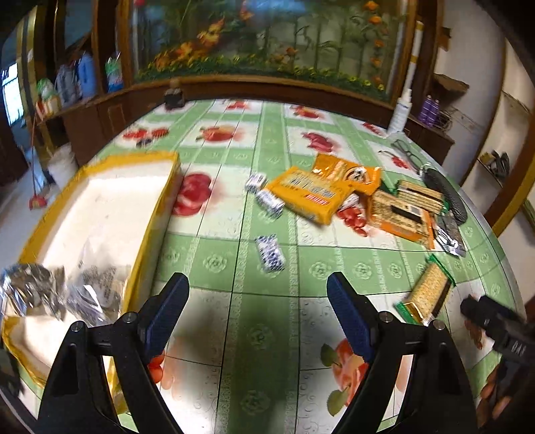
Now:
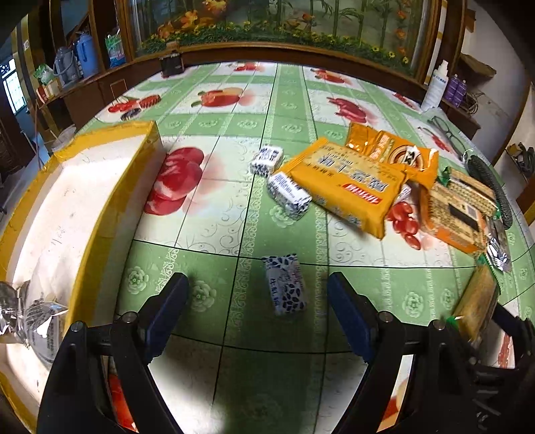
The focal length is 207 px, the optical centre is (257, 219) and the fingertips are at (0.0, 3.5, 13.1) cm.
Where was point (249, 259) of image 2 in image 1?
[247, 241]
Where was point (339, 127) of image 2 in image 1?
[308, 157]
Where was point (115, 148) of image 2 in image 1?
[144, 169]
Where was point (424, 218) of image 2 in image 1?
[369, 216]
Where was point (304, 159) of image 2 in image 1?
[280, 181]
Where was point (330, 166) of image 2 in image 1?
[297, 184]
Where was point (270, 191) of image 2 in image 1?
[258, 201]
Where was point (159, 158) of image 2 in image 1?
[179, 179]
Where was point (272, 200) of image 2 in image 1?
[259, 207]
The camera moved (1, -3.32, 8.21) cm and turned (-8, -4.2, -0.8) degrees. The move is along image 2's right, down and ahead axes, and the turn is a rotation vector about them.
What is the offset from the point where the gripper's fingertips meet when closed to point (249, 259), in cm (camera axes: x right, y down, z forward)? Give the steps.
In image 1: (247, 241)
Lens distortion: small
With the camera's turn undone = (247, 241) rotated by (8, 4.2, 0.8) degrees = (262, 212)
Disparity in y = 212 - 259 = -47 px
Pixels from centre = 212 - 219 = -7 px
Depth = (focal length * move down - pixels from centre * move ahead) / disparity = (207 * (-3.32) - (-7) * 8.21) / (-47) = (-687.24 - (-57.47)) / (-47) = -629.77 / (-47) = 13.4 cm
Right of the camera = (x - centre x) * depth / focal length = (249 - 257) * 13.4 / 207 = -0.5 cm
Down from the camera = (y - centre y) * depth / focal length = (259 - 219) * 13.4 / 207 = 2.6 cm
Offset = (right, down, depth) - fingertips = (-0.5, 2.6, 13.4) - (0.0, 3.5, 13.1) = (-0.5, -0.9, 0.3) cm
Is that point where the fingertips would close? maybe
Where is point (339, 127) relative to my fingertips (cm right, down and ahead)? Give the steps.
In image 1: (308, 157)
Lens distortion: too large to triangulate
Depth ~ 23.4 cm
Right of the camera ~ 10.7 cm
Down from the camera ~ -11.9 cm
Offset = (right, down, depth) - fingertips = (10.7, -11.9, 23.4) - (0.0, 3.5, 13.1) = (10.7, -15.4, 10.3) cm
Is that point where the fingertips would close? no
